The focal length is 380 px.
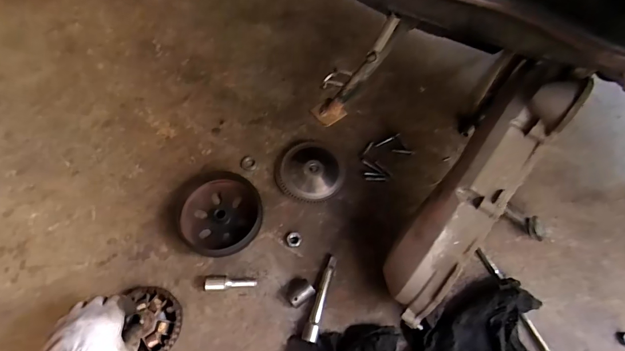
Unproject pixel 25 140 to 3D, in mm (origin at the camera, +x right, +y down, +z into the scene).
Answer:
(-550, -68, 722)

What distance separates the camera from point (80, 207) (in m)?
0.65

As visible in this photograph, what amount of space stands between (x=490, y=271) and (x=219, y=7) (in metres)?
0.77

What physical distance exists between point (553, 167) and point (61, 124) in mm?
927

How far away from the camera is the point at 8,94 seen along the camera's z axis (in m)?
0.77

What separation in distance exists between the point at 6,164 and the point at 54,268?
24.7 centimetres

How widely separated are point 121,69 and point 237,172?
359mm

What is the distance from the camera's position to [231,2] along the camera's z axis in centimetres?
87.3

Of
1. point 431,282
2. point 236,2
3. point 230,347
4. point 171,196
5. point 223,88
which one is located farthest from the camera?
point 236,2

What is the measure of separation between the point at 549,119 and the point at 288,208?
395 mm

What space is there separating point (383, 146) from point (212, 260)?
360mm

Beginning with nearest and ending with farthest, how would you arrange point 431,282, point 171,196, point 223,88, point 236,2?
point 431,282
point 171,196
point 223,88
point 236,2

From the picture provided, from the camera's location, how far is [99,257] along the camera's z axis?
2.010 ft

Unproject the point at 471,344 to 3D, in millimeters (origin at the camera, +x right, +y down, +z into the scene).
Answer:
(222, 238, 545)

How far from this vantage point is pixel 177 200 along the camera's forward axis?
64.4 centimetres

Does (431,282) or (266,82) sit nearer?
(431,282)

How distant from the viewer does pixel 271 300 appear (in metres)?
0.58

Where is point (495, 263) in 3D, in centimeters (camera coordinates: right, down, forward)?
(29.1, 14.1, 62.0)

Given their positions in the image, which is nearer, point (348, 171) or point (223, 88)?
point (348, 171)

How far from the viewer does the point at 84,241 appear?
62.3 centimetres

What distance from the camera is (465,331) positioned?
552 millimetres

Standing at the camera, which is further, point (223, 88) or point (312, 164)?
point (223, 88)

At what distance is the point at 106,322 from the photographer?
0.43m
